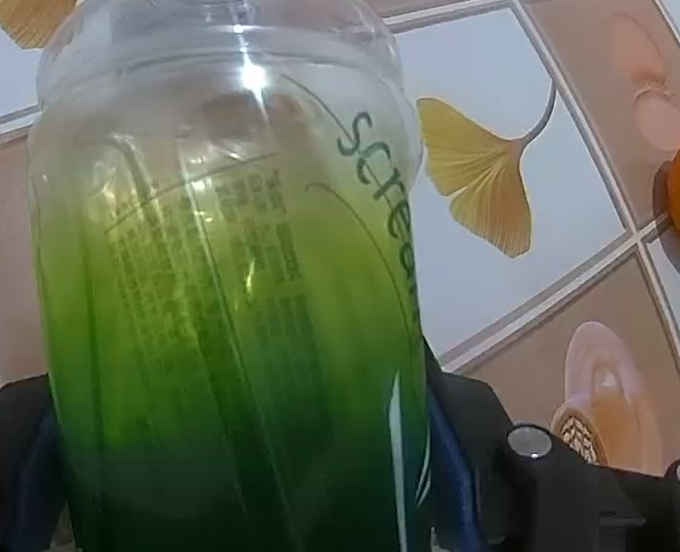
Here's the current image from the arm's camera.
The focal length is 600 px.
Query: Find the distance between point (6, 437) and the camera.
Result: 7.1 centimeters
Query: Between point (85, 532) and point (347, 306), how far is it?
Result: 4.7 centimeters
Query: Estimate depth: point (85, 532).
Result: 7.0 centimeters
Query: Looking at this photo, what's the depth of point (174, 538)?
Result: 6.7 centimeters
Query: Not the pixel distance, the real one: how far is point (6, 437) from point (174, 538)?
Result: 2.7 centimeters
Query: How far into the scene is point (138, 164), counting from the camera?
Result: 7.0 centimeters
